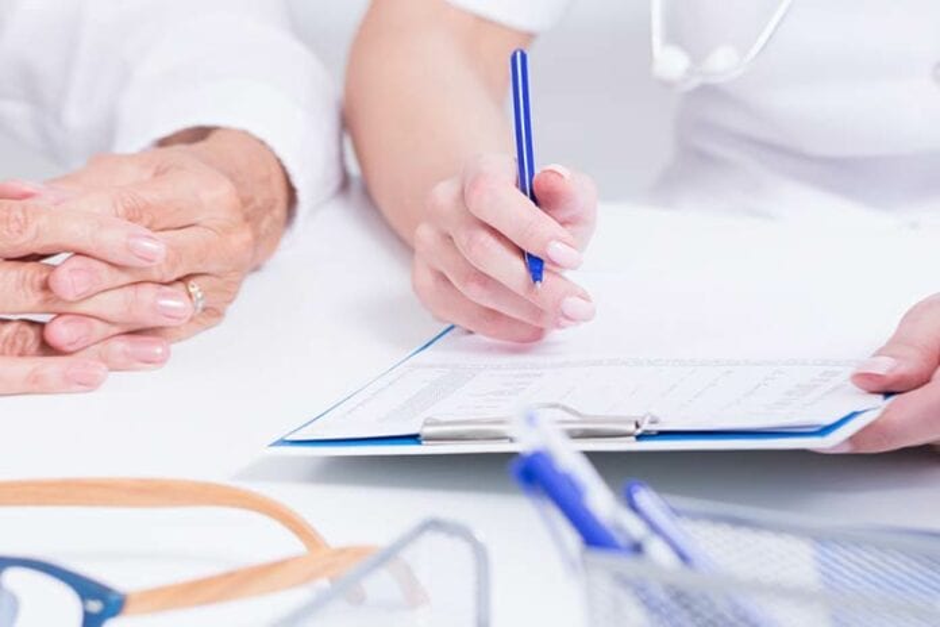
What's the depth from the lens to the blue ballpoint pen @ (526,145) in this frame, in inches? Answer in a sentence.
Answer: The blue ballpoint pen @ (526,145) has a depth from the camera of 39.0 in.
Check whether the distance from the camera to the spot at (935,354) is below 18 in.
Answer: No.
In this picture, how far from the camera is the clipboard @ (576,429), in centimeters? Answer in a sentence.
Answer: The range from the camera to the clipboard @ (576,429) is 84.5 cm.
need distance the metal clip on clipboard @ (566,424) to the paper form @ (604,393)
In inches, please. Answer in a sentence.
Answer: The distance of the metal clip on clipboard @ (566,424) from the paper form @ (604,393) is about 2.4 in.
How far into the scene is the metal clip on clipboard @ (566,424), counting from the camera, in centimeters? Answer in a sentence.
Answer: In camera coordinates, the metal clip on clipboard @ (566,424) has a depth of 85.1 cm.
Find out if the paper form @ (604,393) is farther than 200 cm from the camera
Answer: No.
